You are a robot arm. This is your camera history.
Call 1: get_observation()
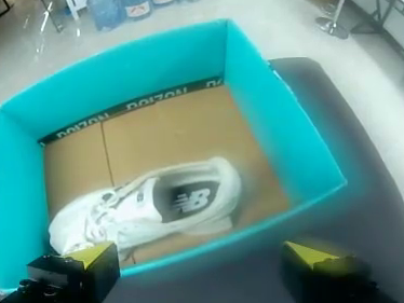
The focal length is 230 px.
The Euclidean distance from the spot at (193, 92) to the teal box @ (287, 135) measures 21.4 centimeters.
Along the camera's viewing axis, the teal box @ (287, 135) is 28.2 centimeters out.
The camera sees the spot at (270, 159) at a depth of 35.4 centimeters.
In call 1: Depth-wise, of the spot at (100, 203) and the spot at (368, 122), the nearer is the spot at (100, 203).
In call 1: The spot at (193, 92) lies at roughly 42.9 centimeters from the camera.
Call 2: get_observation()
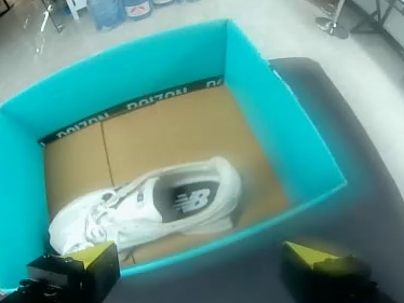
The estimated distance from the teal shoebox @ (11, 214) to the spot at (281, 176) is 40.9 centimeters.
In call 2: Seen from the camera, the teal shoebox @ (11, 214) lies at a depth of 22.9 centimeters.
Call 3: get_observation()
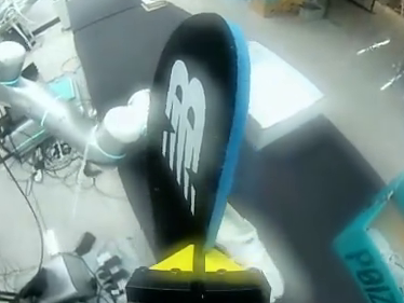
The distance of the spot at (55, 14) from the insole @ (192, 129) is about 512.1 centimeters.
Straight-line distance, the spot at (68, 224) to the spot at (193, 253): 158.3 centimeters.
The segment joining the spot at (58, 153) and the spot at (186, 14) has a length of 142.3 centimeters.
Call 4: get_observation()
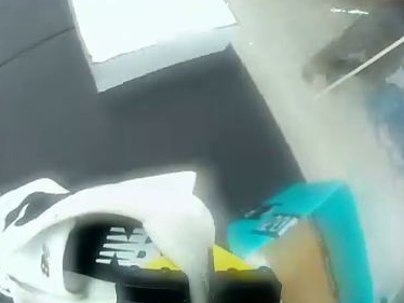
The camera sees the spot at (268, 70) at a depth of 50.7 centimeters.
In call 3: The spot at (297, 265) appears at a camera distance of 48.1 centimeters.
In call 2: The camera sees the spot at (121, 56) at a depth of 30.2 centimeters.
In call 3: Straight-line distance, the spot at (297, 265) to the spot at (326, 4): 396.9 centimeters.
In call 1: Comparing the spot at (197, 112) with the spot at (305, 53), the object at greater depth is the spot at (305, 53).
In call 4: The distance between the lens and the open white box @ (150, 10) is 35.7 centimeters.
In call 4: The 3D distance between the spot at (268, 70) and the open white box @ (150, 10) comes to 30.1 centimeters.
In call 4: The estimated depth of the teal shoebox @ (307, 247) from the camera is 44.5 centimeters.
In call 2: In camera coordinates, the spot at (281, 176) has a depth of 33.6 centimeters.
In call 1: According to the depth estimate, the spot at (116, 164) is 37.1 centimeters from the camera.
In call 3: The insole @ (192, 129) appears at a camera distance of 12.1 centimeters.
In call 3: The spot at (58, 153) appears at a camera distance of 160.9 centimeters.
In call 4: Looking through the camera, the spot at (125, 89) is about 41.8 centimeters away.
